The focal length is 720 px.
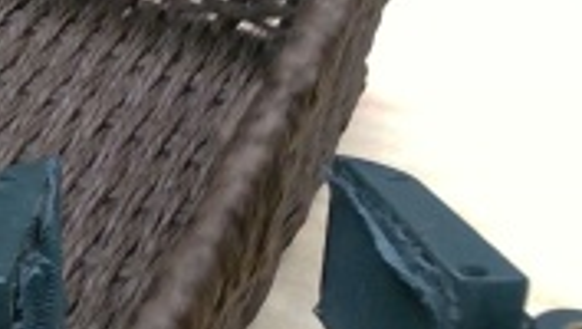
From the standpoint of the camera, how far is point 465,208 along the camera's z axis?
10.17 inches

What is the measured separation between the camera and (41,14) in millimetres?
265

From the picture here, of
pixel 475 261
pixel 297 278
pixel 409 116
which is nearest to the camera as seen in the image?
pixel 475 261

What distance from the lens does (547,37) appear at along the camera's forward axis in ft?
1.05

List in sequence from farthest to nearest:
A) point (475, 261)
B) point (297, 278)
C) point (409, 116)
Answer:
point (409, 116)
point (297, 278)
point (475, 261)

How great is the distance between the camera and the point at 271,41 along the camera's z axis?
270 mm

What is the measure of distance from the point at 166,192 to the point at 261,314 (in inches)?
1.88

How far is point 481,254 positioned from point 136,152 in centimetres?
16.9

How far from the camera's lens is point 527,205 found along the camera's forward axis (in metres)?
0.26

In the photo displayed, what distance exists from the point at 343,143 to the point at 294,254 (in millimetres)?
52

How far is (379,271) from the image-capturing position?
0.09m

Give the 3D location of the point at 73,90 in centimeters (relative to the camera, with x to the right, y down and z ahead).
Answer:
(-7.7, -2.6, 24.4)

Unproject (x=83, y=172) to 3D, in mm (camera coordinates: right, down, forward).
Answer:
(-67, 3, 224)

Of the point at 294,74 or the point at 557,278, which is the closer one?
the point at 294,74

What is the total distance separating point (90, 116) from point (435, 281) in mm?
183

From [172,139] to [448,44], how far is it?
0.13 metres

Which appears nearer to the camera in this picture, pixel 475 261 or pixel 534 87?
pixel 475 261

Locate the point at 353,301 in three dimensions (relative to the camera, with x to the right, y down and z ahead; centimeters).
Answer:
(0.8, 1.8, 9.7)

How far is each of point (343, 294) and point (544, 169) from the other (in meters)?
0.19

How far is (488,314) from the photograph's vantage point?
2.97 inches

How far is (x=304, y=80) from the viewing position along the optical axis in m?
0.10

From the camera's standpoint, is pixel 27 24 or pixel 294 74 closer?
pixel 294 74

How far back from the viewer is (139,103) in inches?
9.67
